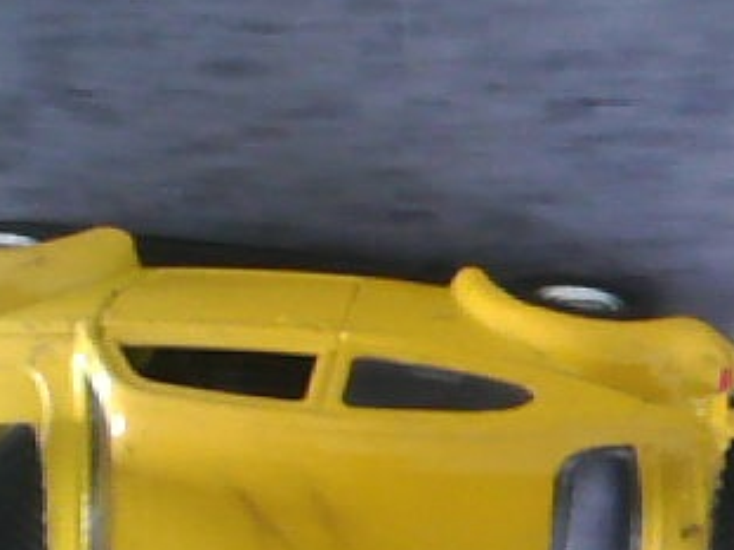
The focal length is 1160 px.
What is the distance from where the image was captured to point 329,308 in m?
0.12

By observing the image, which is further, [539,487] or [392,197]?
[392,197]

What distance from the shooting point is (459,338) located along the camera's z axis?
0.396 ft

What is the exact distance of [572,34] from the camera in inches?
5.20

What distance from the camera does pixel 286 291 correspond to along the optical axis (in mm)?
126

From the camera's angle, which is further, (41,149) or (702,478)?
(41,149)

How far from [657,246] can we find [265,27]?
2.10 inches

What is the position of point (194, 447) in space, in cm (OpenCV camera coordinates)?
(-1.6, 1.6, 11.0)

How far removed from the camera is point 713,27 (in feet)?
0.43

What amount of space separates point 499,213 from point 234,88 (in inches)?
1.37

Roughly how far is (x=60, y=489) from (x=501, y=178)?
6.1 centimetres

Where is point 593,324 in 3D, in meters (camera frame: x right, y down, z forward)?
(0.024, 0.005, 0.123)

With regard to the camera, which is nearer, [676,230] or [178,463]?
[178,463]

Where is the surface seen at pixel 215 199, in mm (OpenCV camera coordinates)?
(-18, -9, 141)

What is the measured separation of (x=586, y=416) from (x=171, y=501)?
40mm

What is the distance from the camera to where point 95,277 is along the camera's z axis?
0.413ft

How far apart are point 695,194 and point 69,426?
7.6 cm

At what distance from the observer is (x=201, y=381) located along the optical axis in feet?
0.38

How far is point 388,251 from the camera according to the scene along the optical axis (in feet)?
0.46

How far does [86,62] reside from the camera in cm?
13.6
